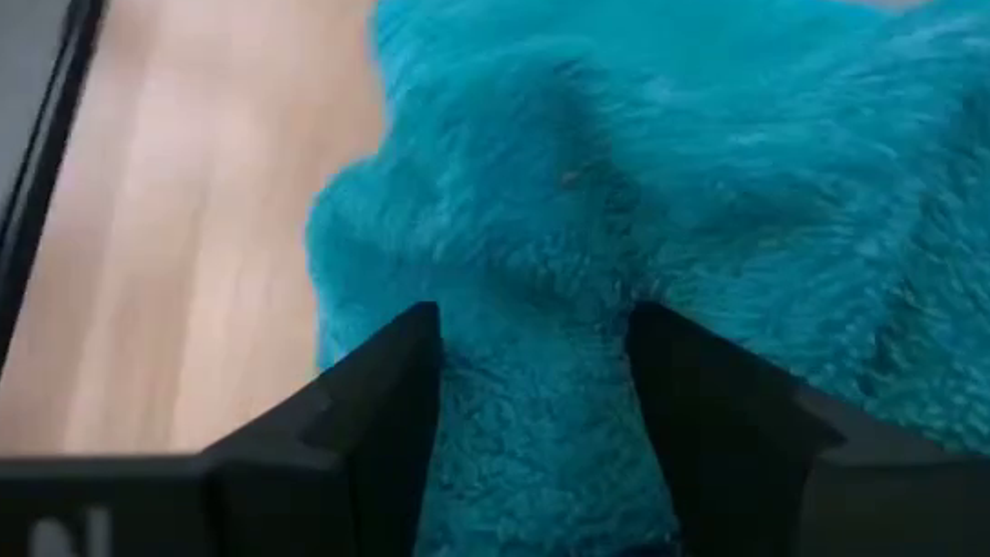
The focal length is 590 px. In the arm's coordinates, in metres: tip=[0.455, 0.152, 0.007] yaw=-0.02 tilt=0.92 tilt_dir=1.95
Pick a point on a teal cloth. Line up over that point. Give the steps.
Teal cloth: pixel (769, 156)
Going straight down, the gripper lands at: (554, 331)
Error right in the image ≈ 0.042 m
Error up in the image ≈ 0.025 m
Image right, in the arm's axes = (cos(yaw), sin(yaw)) = (cos(-0.02), sin(-0.02)) = (1.000, -0.020)
Image up, in the arm's axes = (-sin(yaw), cos(yaw)) = (0.020, 1.000)
Move = error right · image right + error up · image up = 0.042 · (1.000, -0.020) + 0.025 · (0.020, 1.000) = (0.043, 0.024) m
Target = tip + move = (0.455, 0.152) + (0.043, 0.024) = (0.498, 0.176) m
Distance to move = √(0.043² + 0.024²) = 0.049 m
Lined up before moving (within 0.02 m)? 0.049 ≥ 0.02, so no
